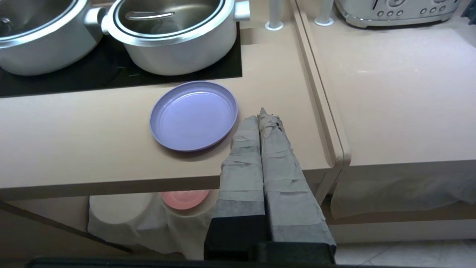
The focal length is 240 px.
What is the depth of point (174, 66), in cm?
59.3
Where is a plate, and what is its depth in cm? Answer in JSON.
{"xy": [194, 116], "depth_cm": 54.9}
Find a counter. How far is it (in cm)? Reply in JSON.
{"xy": [74, 149], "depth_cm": 53.0}
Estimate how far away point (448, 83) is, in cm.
54.1
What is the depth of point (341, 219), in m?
0.860
